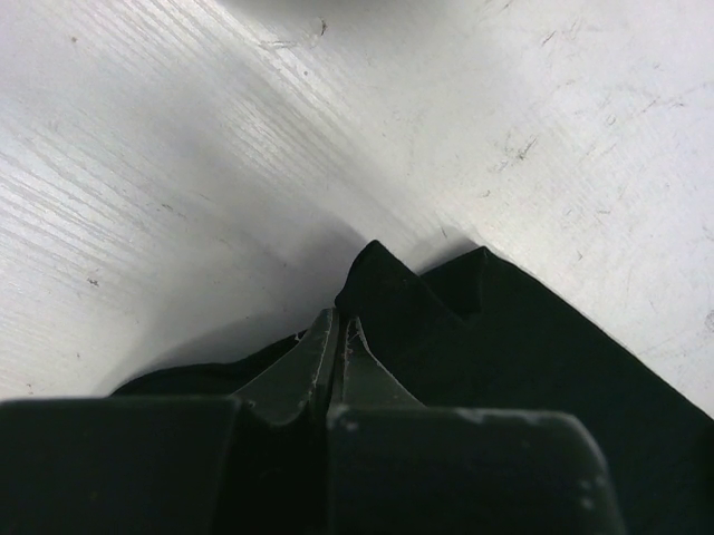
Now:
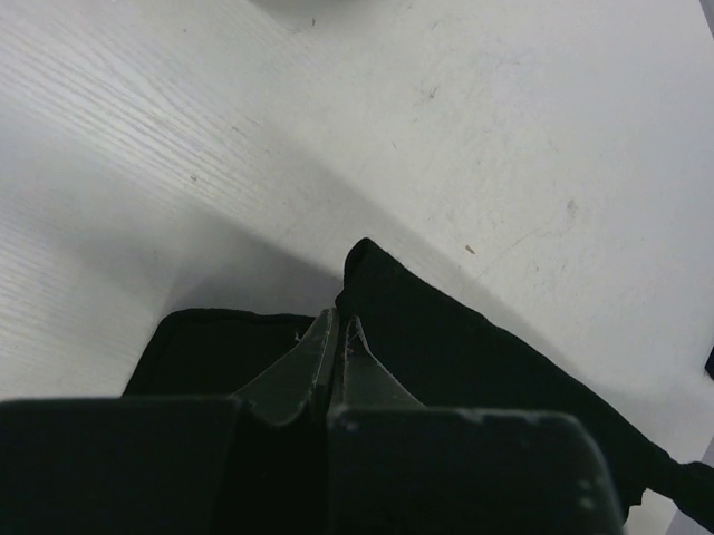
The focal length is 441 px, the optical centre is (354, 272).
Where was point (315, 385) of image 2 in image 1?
on the gripper
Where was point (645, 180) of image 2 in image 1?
out of view
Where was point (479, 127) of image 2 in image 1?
[592, 205]
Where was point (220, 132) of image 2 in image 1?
[140, 211]
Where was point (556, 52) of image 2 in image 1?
out of view
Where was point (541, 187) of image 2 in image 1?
[673, 292]
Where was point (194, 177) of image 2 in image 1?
[95, 280]
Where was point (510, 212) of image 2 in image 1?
[615, 325]
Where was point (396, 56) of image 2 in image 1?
[469, 90]
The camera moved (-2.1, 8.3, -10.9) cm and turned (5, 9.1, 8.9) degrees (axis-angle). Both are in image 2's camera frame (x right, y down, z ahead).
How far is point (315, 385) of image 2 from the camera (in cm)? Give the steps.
Match in image 1: it moves with the camera, so can't triangulate
Depth by eye ≈ 8.4 cm
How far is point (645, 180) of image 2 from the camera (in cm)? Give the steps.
Match in image 1: out of view, so can't triangulate
Depth by eye ≈ 46.3 cm
